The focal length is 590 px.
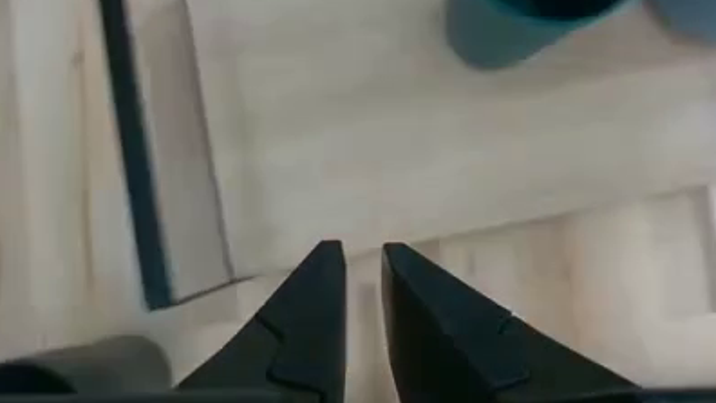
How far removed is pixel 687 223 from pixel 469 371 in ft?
1.229

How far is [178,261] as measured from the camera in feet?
1.245

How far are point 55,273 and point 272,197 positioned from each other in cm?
16.1

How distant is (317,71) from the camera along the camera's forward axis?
1.135 ft

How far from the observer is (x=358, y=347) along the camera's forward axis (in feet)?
1.241

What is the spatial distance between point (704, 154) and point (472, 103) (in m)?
0.134

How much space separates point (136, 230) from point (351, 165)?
0.538ft

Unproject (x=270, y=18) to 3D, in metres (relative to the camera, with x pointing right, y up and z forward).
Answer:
(-0.053, 0.110, 0.348)

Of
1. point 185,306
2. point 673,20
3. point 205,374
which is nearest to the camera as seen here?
point 205,374

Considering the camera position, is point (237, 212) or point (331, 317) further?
point (237, 212)

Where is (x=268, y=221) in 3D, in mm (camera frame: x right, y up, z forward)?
(-52, -11, 338)

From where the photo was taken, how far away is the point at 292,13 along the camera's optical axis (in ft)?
1.142

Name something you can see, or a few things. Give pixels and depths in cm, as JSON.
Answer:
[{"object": "dark brown-black cup", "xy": [42, 367], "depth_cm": 25.4}]

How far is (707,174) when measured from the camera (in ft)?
1.134

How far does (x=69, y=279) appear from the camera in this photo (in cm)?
37.7

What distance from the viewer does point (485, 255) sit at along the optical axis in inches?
15.13

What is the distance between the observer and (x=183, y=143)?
1.261 feet

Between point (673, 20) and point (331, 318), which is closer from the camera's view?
point (331, 318)
